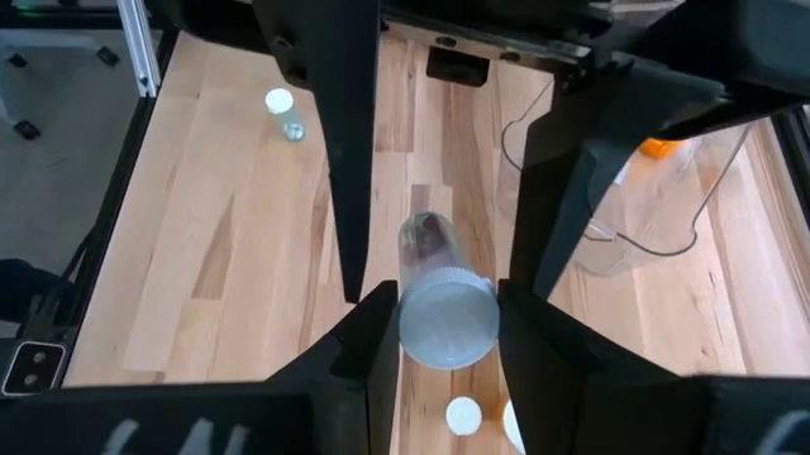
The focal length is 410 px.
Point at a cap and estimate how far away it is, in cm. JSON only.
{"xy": [448, 303], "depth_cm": 9.9}
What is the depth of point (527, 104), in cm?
47.4
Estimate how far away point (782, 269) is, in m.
0.396
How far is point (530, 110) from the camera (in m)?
0.470
